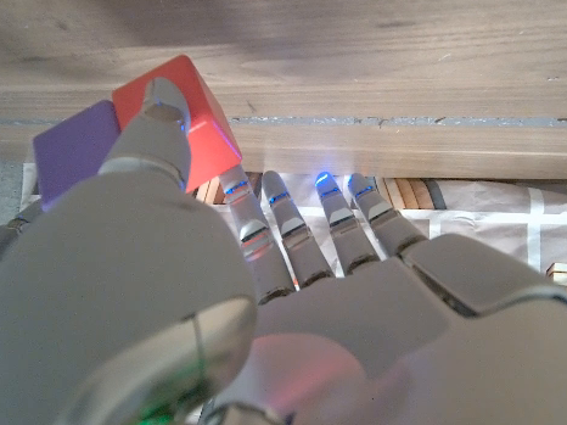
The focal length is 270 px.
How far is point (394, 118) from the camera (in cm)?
28.2
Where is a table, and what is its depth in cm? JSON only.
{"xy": [419, 62], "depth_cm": 19.2}
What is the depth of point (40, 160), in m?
0.116
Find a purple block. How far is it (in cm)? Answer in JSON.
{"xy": [69, 147], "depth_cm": 11.6}
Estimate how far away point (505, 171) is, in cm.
42.9
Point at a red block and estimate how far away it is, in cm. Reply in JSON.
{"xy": [194, 105], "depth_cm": 11.7}
